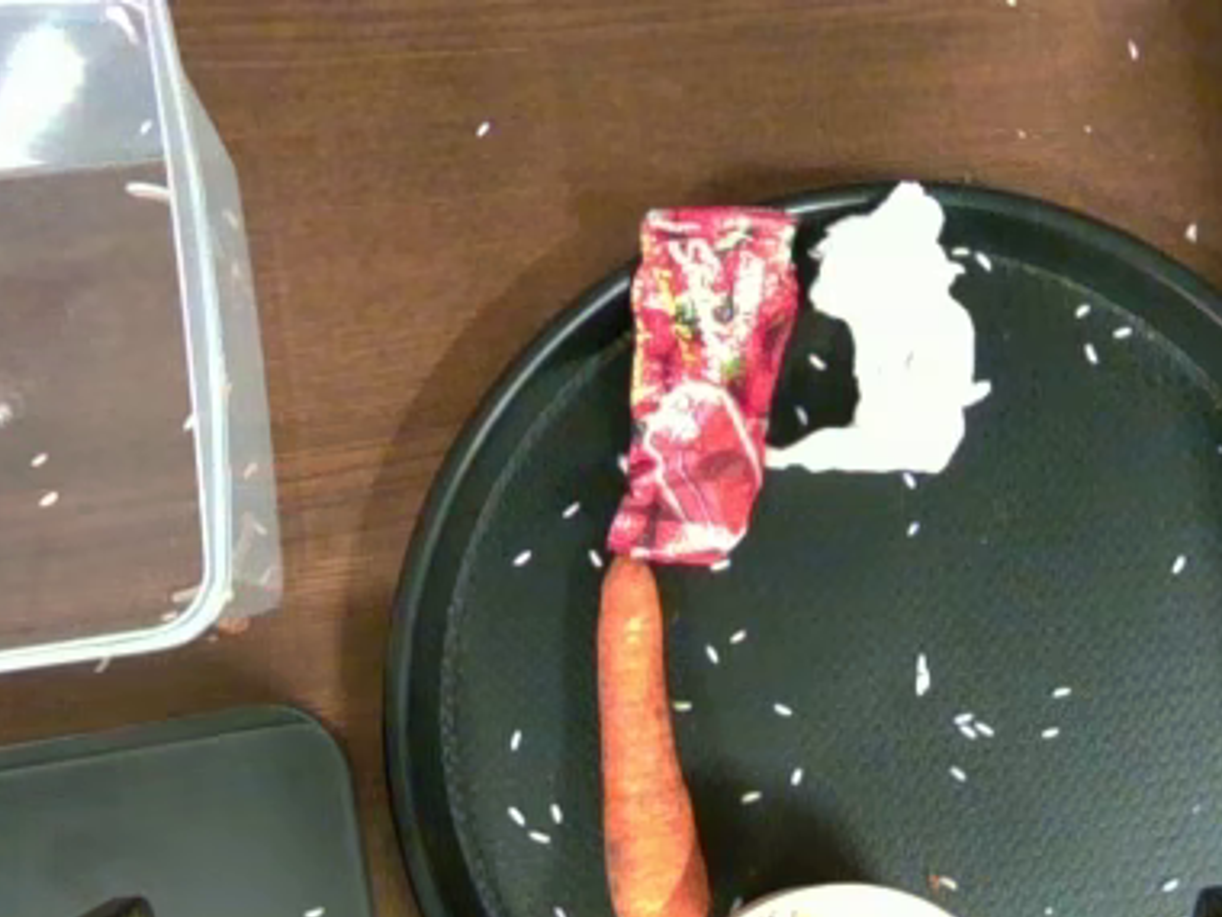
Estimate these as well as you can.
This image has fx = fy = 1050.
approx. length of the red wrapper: 11.7 cm
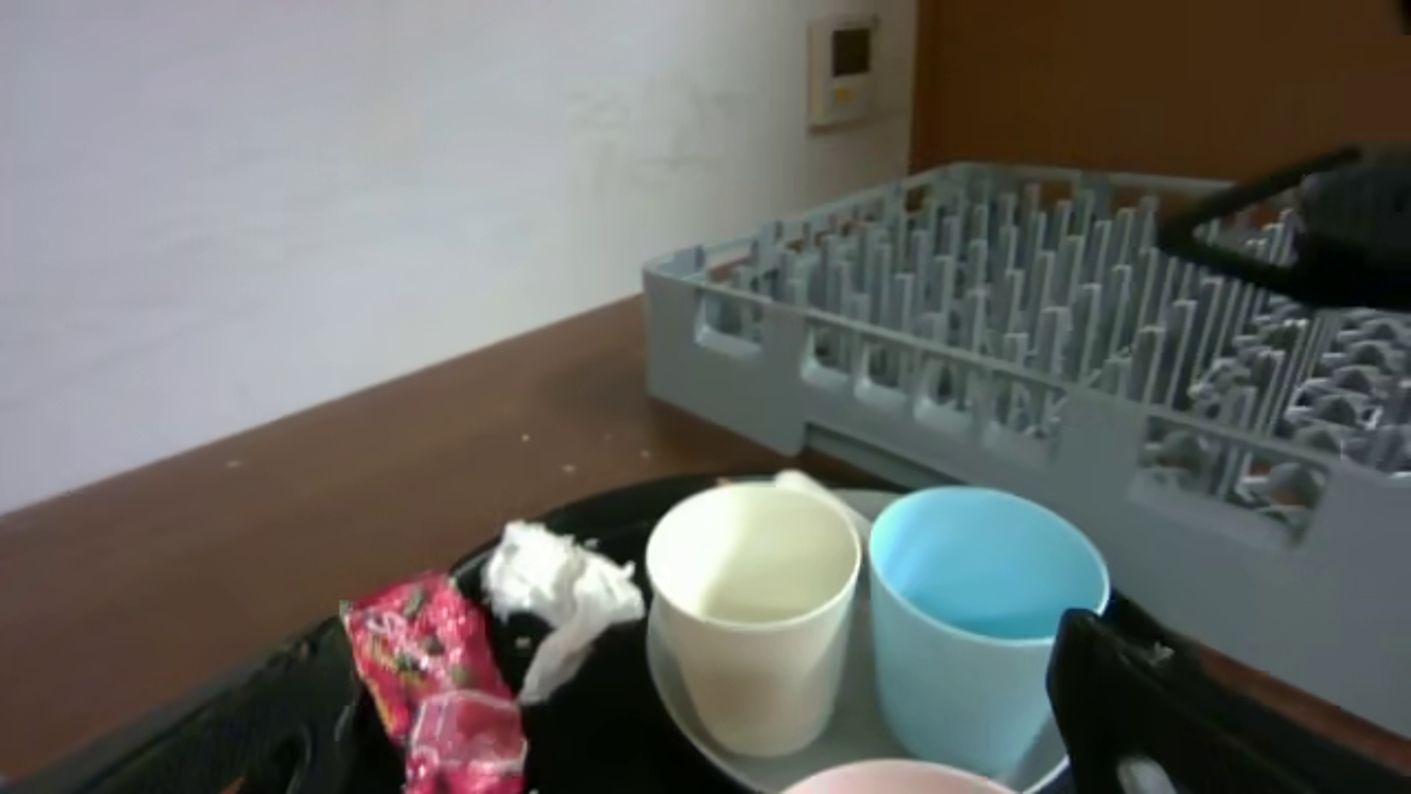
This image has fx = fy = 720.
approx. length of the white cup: 10.1 cm
